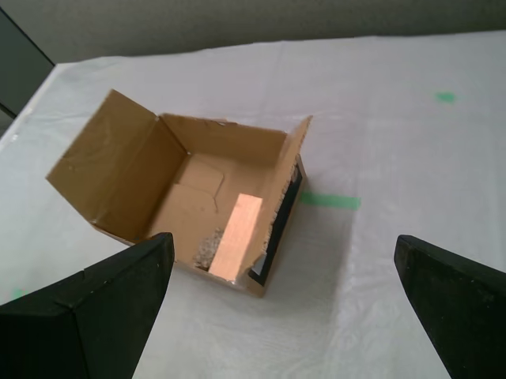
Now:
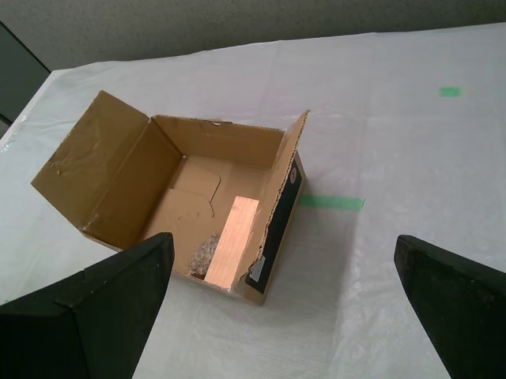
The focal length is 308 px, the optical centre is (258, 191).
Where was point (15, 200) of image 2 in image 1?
[22, 192]
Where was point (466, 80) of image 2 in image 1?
[461, 87]
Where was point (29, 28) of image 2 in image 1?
[34, 20]
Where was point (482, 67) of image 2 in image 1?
[477, 74]
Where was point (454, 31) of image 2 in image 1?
[452, 37]
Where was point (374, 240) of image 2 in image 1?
[369, 238]
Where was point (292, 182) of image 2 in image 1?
[293, 182]
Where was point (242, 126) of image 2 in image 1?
[246, 127]
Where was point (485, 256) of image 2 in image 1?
[473, 254]
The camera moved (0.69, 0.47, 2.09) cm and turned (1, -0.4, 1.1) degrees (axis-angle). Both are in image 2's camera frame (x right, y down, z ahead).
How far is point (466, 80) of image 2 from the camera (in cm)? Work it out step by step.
Same point in image 1: (461, 87)
Lens distortion: small
Corrected for the turn = (461, 87) rotated by (-1, 0.4, -1.1) degrees = (461, 89)
Parallax in y = 89 - 80 = 9 px, too small to triangulate
Estimated depth ≈ 47.3 cm
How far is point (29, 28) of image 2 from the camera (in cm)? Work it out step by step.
Same point in image 1: (34, 20)
Lens distortion: small
Corrected for the turn = (34, 20) rotated by (-1, 0.4, -1.1) degrees = (36, 32)
Parallax in x = 36 - 29 = 7 px, too small to triangulate
Estimated depth ≈ 92.7 cm
